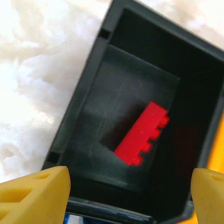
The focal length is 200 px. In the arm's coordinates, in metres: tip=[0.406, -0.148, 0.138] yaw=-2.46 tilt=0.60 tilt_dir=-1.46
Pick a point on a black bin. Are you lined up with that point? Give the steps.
Black bin: at (89, 79)
Spot straight below the gripper: (90, 141)
Error right in the picture ≈ -0.014 m
Error up in the picture ≈ 0.053 m
Picture right, in the arm's axes = (cos(yaw), sin(yaw)) = (cos(-2.46), sin(-2.46)) = (-0.777, -0.630)
Picture up, in the arm's axes = (-sin(yaw), cos(yaw)) = (0.630, -0.777)
Move = error right * picture right + error up * picture up = -0.014 * (-0.777, -0.630) + 0.053 * (0.630, -0.777) = (0.044, -0.032) m
Target = tip + move = (0.406, -0.148) + (0.044, -0.032) = (0.450, -0.180) m
Distance to move = sqrt(0.044^2 + (-0.032)^2) = 0.054 m
Lined up (within 0.02 m)? 0.054 >= 0.02, so no
